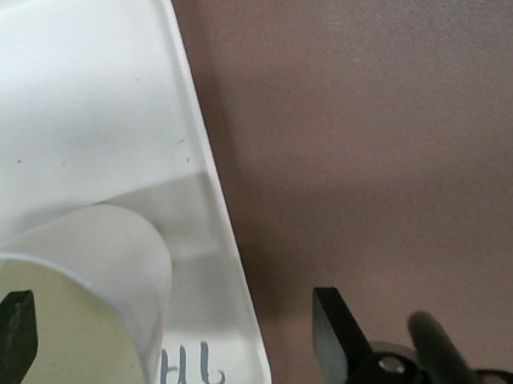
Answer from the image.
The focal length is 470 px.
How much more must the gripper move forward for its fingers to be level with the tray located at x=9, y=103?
Around 0.051 meters
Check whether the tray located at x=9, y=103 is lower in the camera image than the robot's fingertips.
No
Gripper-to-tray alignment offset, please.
Left: 0.075 meters, up: 0.063 meters
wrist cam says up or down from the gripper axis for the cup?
Up
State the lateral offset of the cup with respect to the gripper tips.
Left: 0.023 meters
